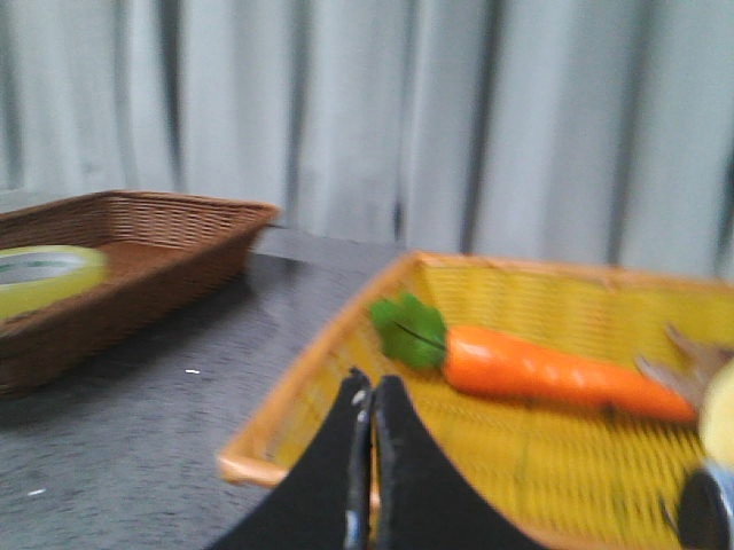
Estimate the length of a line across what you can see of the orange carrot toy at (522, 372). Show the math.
True span ≈ 17.7 cm
Opposite edges: (373, 321), (662, 420)
Span in pixels = √((662 - 373)² + (420 - 321)²) = 305 px
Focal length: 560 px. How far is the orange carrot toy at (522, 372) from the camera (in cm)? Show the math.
Depth = focal length × true span / span in pixels = 560 × 17.7 / 305 = 32.5 cm
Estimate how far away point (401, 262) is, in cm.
43.2
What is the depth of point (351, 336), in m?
0.329
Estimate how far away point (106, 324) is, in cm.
39.8
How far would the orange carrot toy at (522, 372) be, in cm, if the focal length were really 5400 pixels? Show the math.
Depth = focal length × true span / span in pixels = 5400 × 17.7 / 305 = 313.4 cm
